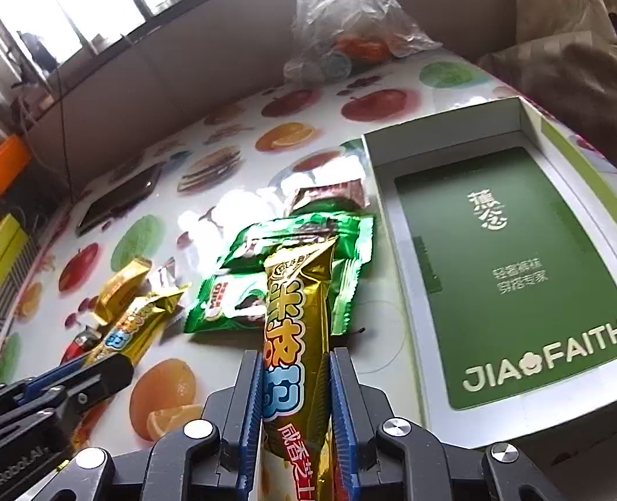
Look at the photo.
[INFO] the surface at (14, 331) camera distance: 380 mm
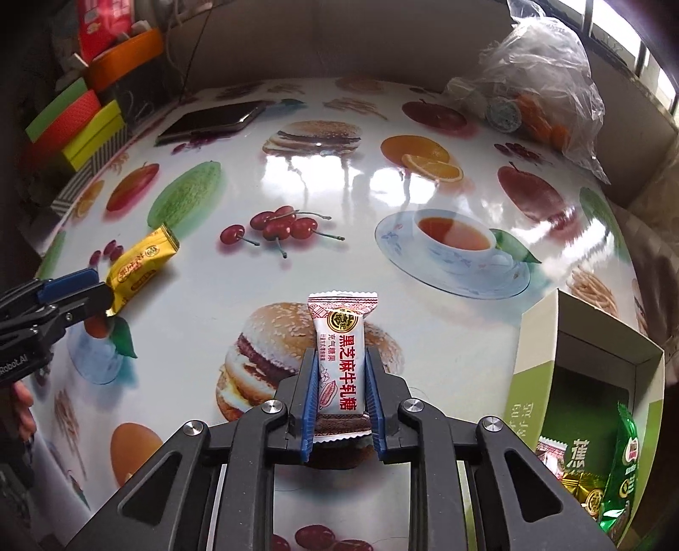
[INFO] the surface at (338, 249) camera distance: 159 mm
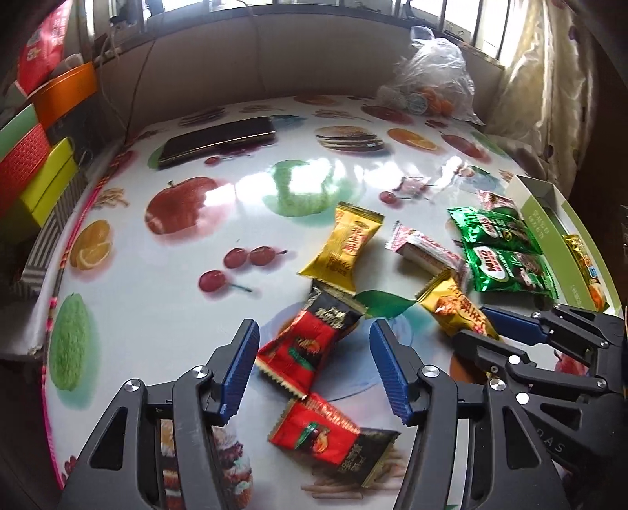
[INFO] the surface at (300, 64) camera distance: 375 mm
